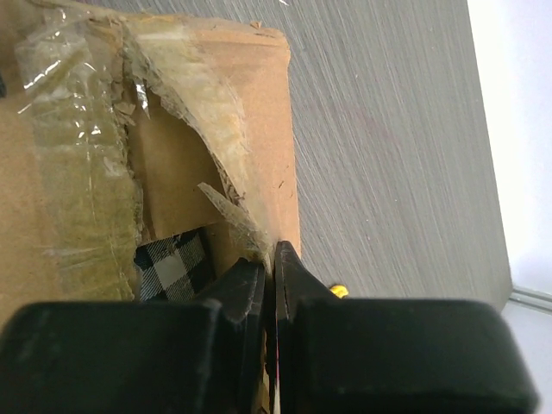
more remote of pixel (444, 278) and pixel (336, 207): pixel (444, 278)
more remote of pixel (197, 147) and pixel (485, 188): pixel (485, 188)
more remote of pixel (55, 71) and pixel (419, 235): pixel (419, 235)
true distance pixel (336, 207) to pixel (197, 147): 0.244 m
